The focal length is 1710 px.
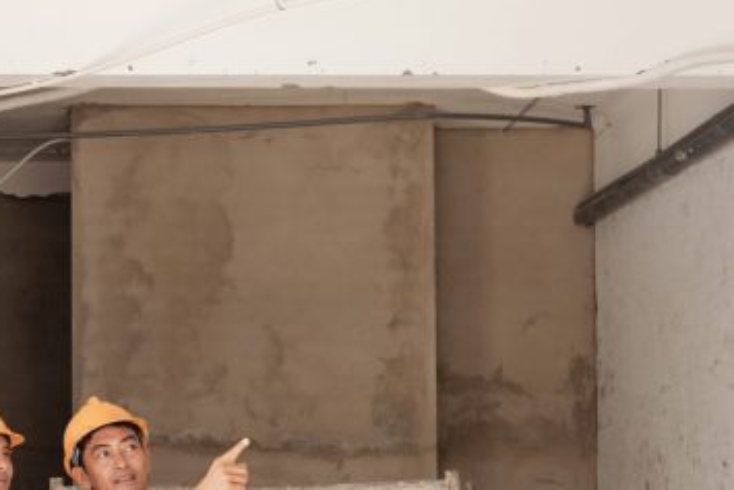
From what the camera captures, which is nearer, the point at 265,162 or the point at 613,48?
the point at 613,48

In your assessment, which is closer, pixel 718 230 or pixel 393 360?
pixel 718 230

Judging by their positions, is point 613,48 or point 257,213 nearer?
point 613,48

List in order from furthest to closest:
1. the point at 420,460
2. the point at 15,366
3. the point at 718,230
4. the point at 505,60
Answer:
1. the point at 15,366
2. the point at 420,460
3. the point at 718,230
4. the point at 505,60

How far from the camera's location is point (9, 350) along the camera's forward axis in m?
10.1

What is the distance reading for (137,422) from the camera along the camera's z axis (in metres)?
3.98

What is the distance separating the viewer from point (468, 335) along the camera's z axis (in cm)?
926

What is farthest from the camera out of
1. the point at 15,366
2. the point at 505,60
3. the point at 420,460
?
the point at 15,366

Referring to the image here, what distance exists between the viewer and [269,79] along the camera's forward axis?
19.4 ft

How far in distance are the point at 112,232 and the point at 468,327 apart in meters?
2.03

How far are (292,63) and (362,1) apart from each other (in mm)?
327

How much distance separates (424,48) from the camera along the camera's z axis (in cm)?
586

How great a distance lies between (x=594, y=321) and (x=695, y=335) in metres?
1.99

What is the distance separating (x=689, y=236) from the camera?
7.40 meters

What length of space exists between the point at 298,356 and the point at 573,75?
3073mm

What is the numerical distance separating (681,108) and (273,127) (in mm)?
2180

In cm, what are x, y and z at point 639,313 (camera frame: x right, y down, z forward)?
(133, 33, 830)

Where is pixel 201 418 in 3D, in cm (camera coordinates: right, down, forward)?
(-83, 87, 849)

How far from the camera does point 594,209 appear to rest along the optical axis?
8927 mm

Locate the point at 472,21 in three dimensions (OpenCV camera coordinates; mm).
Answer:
(362, -766, 5886)

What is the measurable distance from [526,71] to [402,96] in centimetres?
275

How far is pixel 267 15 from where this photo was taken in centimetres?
587

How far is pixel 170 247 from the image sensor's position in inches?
337
